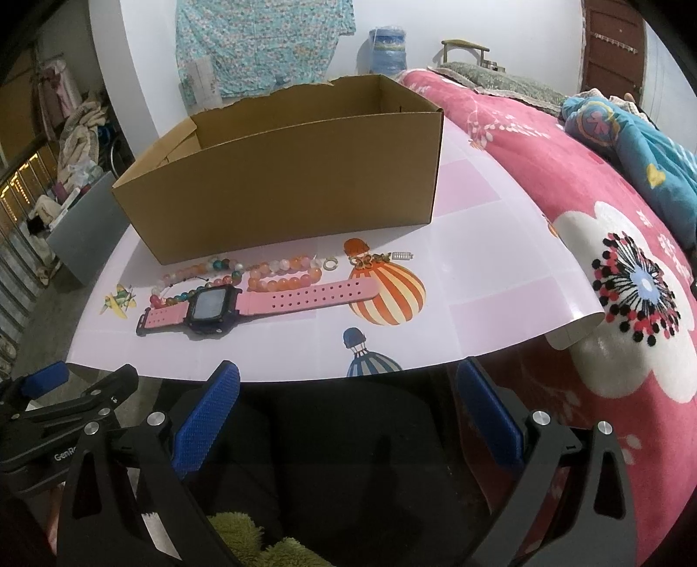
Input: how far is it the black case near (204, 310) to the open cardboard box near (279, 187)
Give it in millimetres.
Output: Roughly 109 mm.
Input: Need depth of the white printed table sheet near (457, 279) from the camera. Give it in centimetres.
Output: Looks like 19.2 cm.
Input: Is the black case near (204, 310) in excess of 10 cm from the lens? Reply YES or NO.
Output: YES
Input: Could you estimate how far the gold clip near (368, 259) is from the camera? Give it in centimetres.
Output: Estimated at 21.2 cm.
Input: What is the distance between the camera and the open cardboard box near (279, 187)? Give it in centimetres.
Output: Roughly 19.4 cm from the viewpoint.
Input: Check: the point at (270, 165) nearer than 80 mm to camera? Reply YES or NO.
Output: NO
